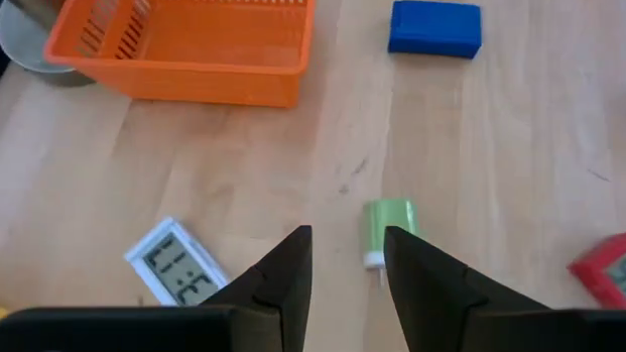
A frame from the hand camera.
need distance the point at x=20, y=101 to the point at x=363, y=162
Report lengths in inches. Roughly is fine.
The straight-line distance between the point at x=20, y=101 and the point at x=363, y=162 is 10 in.

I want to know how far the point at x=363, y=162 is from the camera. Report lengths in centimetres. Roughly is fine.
The estimated depth of the point at x=363, y=162 from the camera is 21 cm.

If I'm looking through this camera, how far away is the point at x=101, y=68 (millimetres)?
The estimated depth of the point at x=101, y=68 from the camera is 194 mm.

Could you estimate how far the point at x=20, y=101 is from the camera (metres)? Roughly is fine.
The range from the camera to the point at x=20, y=101 is 0.25 m.

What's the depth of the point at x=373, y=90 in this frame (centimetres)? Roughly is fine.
The depth of the point at x=373, y=90 is 23 cm.

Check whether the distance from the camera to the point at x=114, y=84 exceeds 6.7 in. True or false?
true

